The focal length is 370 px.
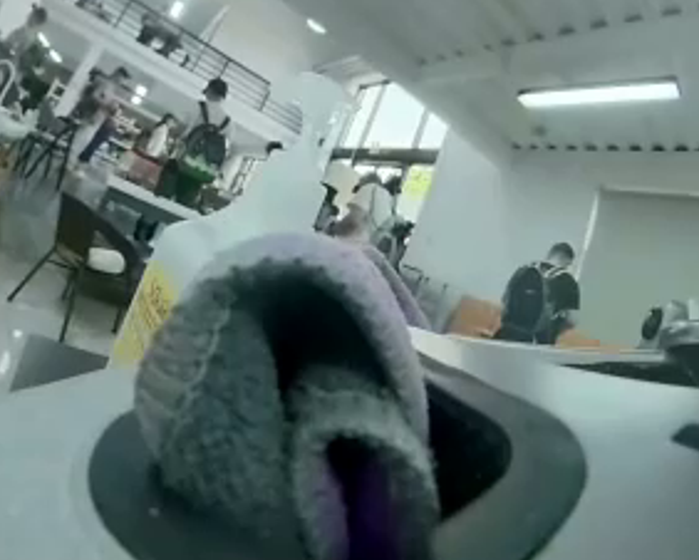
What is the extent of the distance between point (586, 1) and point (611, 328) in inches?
125.64

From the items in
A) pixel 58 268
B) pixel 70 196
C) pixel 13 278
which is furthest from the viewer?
pixel 58 268

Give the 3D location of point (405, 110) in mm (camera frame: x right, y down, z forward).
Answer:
(856, -2407, 5032)

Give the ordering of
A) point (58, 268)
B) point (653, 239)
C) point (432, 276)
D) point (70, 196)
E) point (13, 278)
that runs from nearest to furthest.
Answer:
point (70, 196) → point (13, 278) → point (58, 268) → point (653, 239) → point (432, 276)

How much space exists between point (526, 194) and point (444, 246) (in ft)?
4.22

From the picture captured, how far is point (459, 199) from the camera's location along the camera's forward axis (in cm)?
505.2

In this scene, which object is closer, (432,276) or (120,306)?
(120,306)

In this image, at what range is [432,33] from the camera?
2699mm

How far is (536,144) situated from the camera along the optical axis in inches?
166.17

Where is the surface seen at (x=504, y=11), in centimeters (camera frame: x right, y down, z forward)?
(118.1, -182.5, 211.8)

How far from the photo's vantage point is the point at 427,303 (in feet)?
15.53

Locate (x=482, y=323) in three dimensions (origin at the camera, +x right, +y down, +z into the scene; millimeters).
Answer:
(1406, 503, 4124)

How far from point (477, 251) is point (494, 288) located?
538 mm

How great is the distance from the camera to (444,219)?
518.8 cm

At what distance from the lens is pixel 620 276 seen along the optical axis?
3.67 metres

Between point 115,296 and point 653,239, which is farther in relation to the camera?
point 653,239

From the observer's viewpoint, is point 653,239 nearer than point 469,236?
Yes

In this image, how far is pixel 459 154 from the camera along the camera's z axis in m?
5.09

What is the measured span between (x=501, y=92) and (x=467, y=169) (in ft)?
5.78

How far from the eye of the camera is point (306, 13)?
2.47 m

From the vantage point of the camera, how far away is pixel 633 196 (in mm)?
3593

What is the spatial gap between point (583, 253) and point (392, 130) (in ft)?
9.95

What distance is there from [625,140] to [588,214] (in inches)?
35.95
